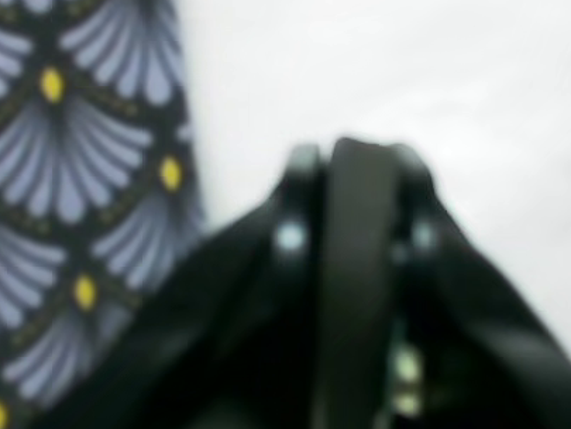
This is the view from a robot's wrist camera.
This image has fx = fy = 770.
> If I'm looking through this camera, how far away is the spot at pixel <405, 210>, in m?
~0.104 meters
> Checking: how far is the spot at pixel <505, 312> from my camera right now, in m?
~0.083 meters
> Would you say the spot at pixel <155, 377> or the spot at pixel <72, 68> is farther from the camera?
the spot at pixel <72, 68>
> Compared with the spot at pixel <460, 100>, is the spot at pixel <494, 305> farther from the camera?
no
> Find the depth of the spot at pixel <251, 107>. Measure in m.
~0.138 meters
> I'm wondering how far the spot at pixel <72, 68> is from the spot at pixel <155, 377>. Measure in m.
~0.091 meters
